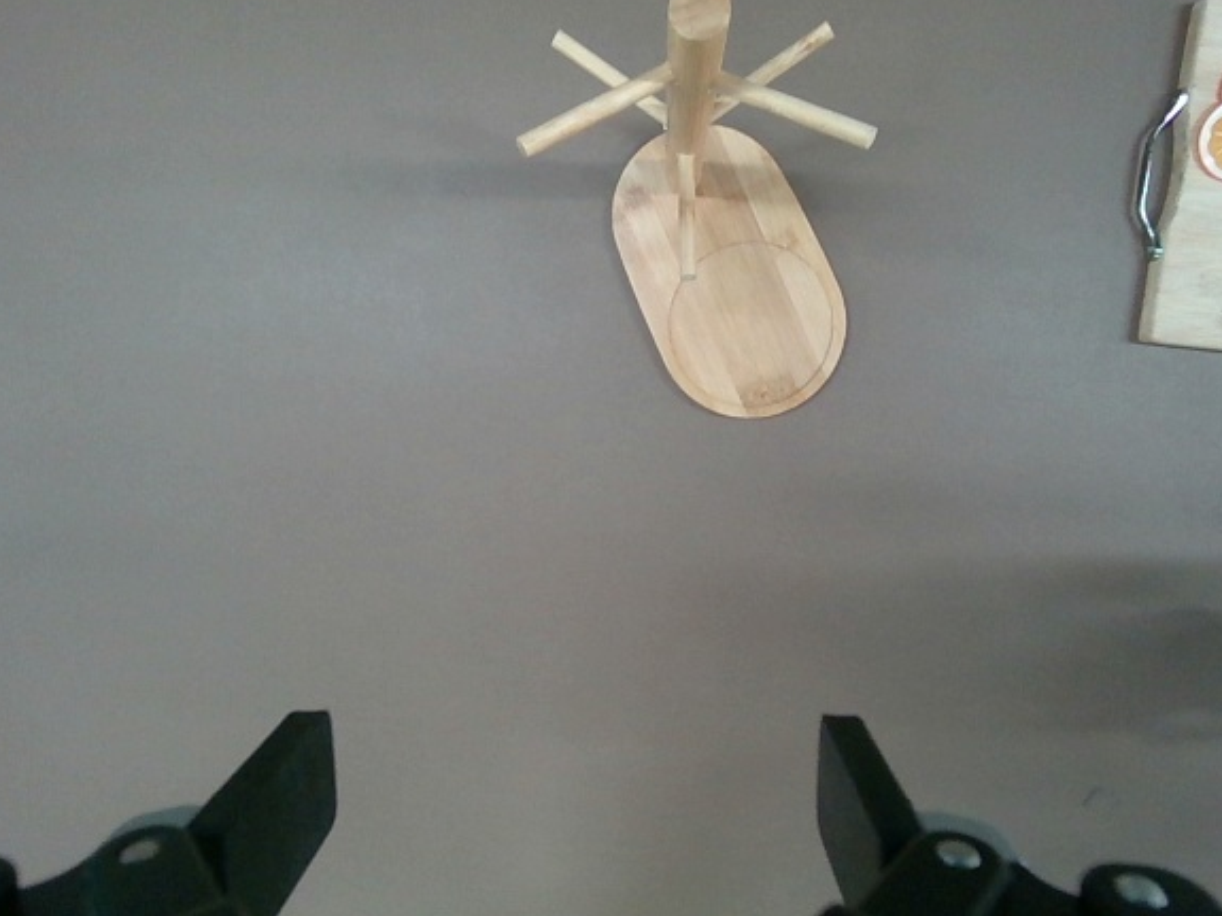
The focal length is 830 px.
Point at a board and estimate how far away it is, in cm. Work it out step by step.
Position in the image: (751, 334)
Edges: (642, 310), (813, 234)
Span in pixels = √((813 − 642)² + (310 − 234)²) = 187 px
Actual span ≈ 13.4 cm
Distance from the camera = focal length × actual span ÷ span in pixels = 830 × 13.4 ÷ 187 = 59.5 cm
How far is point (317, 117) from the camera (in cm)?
60.7
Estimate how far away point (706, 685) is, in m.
0.64
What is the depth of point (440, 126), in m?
0.60
